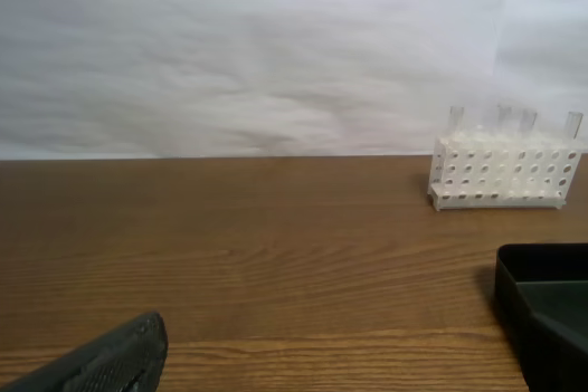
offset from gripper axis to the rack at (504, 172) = 20.5 centimeters to the right, 10.2 centimeters down.
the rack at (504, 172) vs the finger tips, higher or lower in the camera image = Higher.
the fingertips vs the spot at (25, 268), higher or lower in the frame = Lower.
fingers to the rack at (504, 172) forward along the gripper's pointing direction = 37.8 centimeters.
